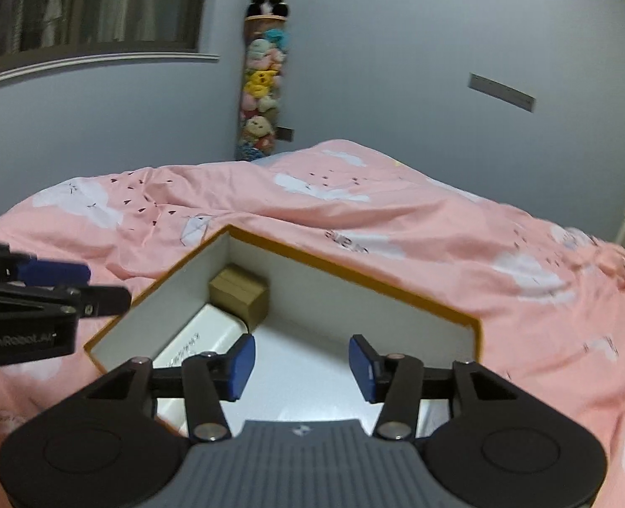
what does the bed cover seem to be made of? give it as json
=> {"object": "bed cover", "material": "soft fabric"}
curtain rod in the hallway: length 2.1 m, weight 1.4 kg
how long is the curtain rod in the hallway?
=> 2.1 m
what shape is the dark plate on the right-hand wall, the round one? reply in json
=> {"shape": "rectangular", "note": "the plate on the wall isn't round, it's a long thin rectangle"}
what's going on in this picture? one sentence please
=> a robot gripper is held over an open white box with a couple of small items in it, sitting on a bed in a room with grey-blue walls.
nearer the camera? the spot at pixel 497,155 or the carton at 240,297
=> The carton at 240,297.
